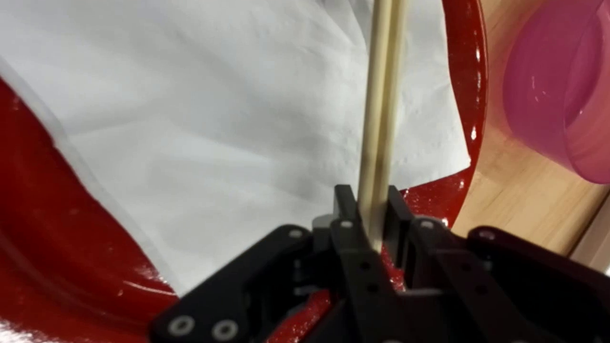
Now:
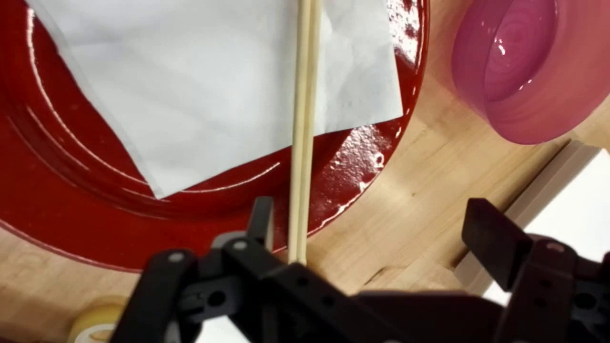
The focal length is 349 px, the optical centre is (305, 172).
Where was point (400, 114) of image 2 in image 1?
[466, 165]
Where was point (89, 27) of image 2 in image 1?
[92, 110]
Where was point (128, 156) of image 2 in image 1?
[147, 260]
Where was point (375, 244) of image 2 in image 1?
hidden
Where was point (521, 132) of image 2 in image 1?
[597, 168]
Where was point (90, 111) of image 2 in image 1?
[95, 212]
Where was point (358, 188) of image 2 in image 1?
hidden
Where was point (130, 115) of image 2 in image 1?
[146, 210]
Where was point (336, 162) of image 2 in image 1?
hidden
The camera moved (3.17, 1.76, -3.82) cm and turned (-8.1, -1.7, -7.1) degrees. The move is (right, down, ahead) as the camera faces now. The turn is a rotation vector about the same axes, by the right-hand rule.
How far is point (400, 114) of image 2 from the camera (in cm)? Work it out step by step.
Match in image 1: (466, 165)
Lens distortion: small
With the camera's turn undone = (466, 165) rotated by (8.1, 1.7, 7.1) degrees = (483, 136)
Parallax in x = 483 - 400 = 83 px
Pixels from centre = 483 - 305 = 178 px
Depth = (focal length * move right - pixels from centre * move ahead) / parallax = (349 * 3.17 - 178 * (-3.82)) / 83 = (1106.33 - (-679.96)) / 83 = 1786.29 / 83 = 21.5 cm
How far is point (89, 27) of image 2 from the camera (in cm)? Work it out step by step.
Match in image 1: (92, 110)
Lens distortion: small
With the camera's turn undone = (92, 110) rotated by (8.1, 1.7, 7.1) degrees = (110, 33)
Parallax in x = 110 - 89 = 21 px
Pixels from centre = 110 - 305 = -195 px
Depth = (focal length * move right - pixels from centre * move ahead) / parallax = (349 * 3.17 - (-195) * (-3.82)) / 21 = (1106.33 - 744.9) / 21 = 361.43 / 21 = 17.2 cm
